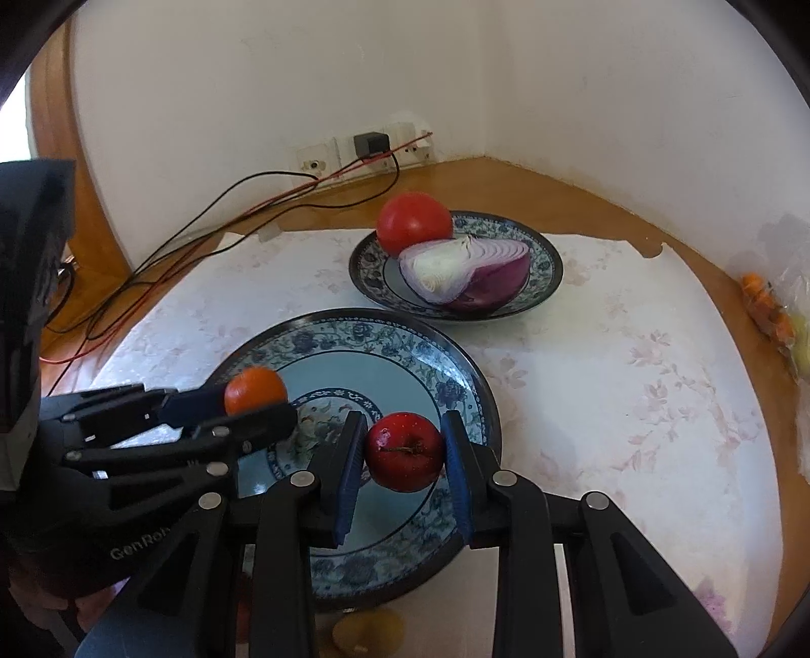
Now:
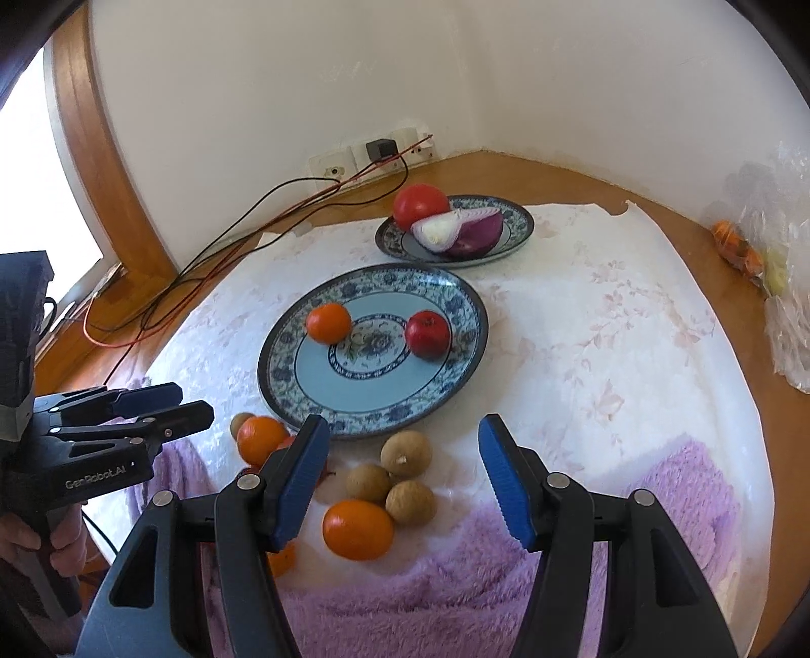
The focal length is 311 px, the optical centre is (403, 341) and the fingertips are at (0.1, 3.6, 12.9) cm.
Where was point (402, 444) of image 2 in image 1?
[362, 629]
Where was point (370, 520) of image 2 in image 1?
out of view
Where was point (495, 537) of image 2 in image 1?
out of view
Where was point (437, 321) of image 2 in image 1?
[422, 433]
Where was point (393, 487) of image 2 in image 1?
out of view
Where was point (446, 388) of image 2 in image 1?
[428, 545]
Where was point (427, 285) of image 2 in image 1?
[413, 351]
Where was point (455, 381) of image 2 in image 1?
[443, 536]
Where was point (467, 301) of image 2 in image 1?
[470, 391]
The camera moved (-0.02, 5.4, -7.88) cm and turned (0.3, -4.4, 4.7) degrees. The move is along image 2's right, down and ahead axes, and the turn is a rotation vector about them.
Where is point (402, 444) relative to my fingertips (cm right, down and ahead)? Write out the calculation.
Same point in image 1: (362, 629)
Lens distortion: too large to triangulate
Depth by eye ≈ 15.1 cm
Right of the camera ≈ 0.0 cm
Down from the camera ≈ 5.2 cm
Offset = (right, down, depth) − fingertips = (0.0, 5.2, 15.1) − (0.1, 3.6, 12.9) = (-0.1, 1.6, 2.2) cm
Between the fingers? no
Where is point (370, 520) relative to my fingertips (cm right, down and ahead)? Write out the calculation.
Same point in image 1: out of view, so can't triangulate
Depth by eye ≈ 12.4 cm
Right of the camera ≈ -1.5 cm
Down from the camera ≈ 8.1 cm
Offset = (right, down, depth) − fingertips = (-1.5, 8.1, 12.4) − (0.1, 3.6, 12.9) = (-1.6, 4.5, -0.5) cm
Between the fingers? no
